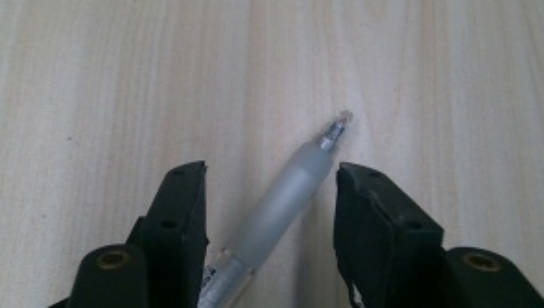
Question: Work out how far the surface at (443, 141) is from the camera's viewpoint. Use mm. Just the number.
Answer: 132

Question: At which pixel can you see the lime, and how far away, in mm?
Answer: not in this picture

Question: how much behind the pen at pixel (281, 207) is the surface at (461, 67)
Use mm. Just the number.
Answer: 21

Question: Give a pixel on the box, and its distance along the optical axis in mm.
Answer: no box in this image

